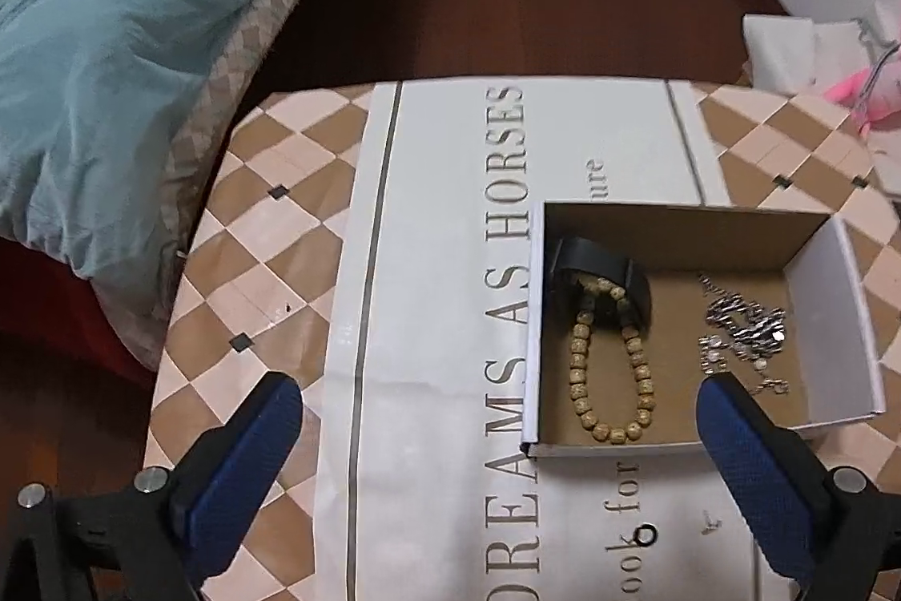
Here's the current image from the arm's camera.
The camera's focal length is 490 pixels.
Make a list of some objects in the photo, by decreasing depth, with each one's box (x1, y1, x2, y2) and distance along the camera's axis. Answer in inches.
1. wooden bead bracelet: [569, 276, 656, 445], 10.9 in
2. silver chain jewelry: [698, 273, 790, 395], 10.5 in
3. cardboard box: [522, 202, 885, 456], 10.3 in
4. black watch: [547, 236, 651, 330], 9.3 in

